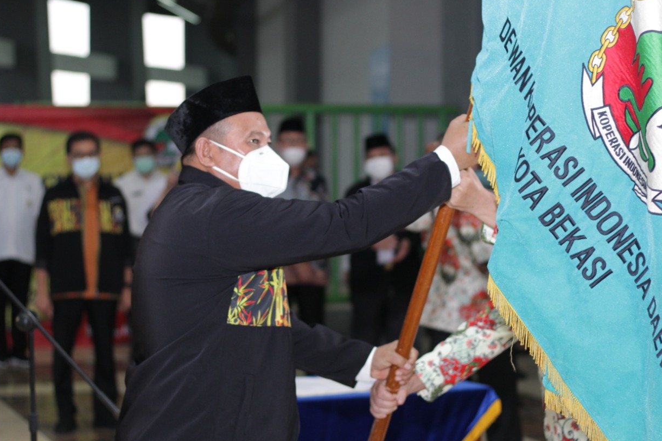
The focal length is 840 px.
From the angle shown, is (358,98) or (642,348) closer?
(642,348)

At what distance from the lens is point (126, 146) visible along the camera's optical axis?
7.44 metres

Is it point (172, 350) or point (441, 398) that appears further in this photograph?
point (441, 398)

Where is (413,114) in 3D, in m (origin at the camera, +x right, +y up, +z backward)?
(0.82, 1.05, -8.34)

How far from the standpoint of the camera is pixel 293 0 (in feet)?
37.2

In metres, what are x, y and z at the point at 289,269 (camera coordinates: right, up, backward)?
(-0.30, -0.35, -6.05)

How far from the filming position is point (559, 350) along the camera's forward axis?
5.78ft

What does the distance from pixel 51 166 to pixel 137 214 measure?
905 millimetres

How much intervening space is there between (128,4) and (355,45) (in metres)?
9.69

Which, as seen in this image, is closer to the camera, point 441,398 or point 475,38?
point 441,398

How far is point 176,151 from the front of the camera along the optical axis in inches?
292

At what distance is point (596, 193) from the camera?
1.74 m

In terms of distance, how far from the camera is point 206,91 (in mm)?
2103

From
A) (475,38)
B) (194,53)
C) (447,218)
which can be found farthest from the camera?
(194,53)

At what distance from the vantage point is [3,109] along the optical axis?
716 cm

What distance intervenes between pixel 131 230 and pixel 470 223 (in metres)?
3.75

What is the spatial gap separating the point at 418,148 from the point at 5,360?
4.25m

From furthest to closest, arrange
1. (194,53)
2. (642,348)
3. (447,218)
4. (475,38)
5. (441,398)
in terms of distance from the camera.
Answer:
(194,53)
(475,38)
(441,398)
(447,218)
(642,348)

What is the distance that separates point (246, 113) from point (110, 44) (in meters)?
17.0

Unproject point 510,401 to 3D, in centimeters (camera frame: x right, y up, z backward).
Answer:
(84, -84, -391)

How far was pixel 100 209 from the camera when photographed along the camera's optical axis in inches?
193

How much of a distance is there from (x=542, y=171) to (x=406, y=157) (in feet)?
22.3

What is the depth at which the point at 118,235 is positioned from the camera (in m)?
4.99
